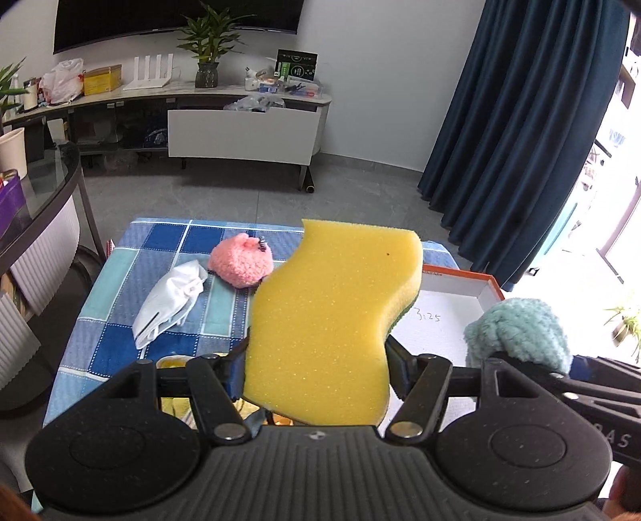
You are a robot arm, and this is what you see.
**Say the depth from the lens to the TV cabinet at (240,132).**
101.9 centimeters from the camera.

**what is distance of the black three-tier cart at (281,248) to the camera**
There isn't a black three-tier cart in this view.

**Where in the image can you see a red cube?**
I'd need a view that shows the red cube, and this one doesn't.

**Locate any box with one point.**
(460,277)

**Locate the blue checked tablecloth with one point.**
(119,280)

